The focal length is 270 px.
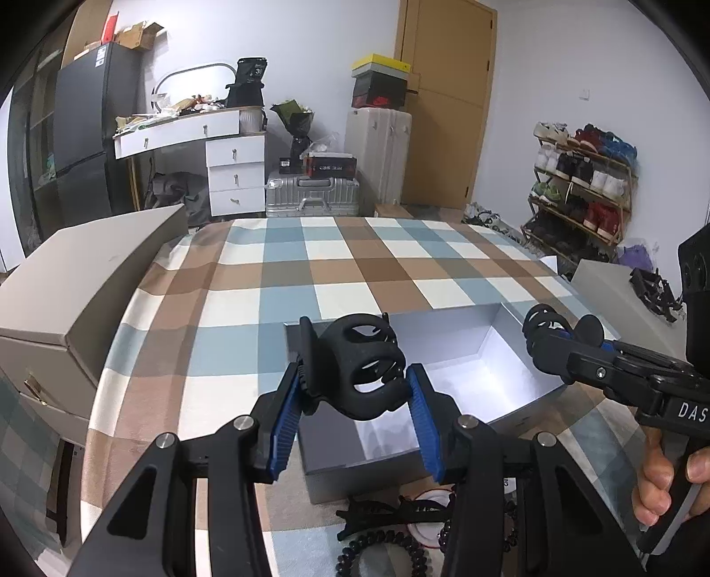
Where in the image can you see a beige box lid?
[89, 284]

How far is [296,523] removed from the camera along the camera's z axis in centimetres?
12.0

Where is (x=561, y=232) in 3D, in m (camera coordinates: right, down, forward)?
(1.245, -0.429, 1.270)

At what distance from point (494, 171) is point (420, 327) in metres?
2.304

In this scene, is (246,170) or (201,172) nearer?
(246,170)

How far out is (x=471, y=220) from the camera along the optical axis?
70.81 inches

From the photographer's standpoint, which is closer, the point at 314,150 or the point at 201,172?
the point at 314,150

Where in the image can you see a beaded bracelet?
[377,551]

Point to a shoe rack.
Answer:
[581, 178]

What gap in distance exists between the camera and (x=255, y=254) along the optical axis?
1.220 feet

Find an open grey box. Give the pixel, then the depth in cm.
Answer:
(448,342), 22.0 cm

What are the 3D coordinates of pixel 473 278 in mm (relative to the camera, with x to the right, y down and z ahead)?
(176, -37, 380)

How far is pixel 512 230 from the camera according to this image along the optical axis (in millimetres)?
1749

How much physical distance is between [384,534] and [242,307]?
246 millimetres

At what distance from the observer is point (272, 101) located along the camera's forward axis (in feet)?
4.584

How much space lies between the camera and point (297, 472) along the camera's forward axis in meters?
0.149

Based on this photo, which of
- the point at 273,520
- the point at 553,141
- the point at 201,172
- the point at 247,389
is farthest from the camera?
the point at 201,172

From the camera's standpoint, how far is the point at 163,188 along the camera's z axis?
4.322 ft

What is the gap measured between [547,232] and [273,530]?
1833 mm

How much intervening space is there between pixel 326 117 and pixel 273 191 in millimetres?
823

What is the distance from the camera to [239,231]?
1.393ft
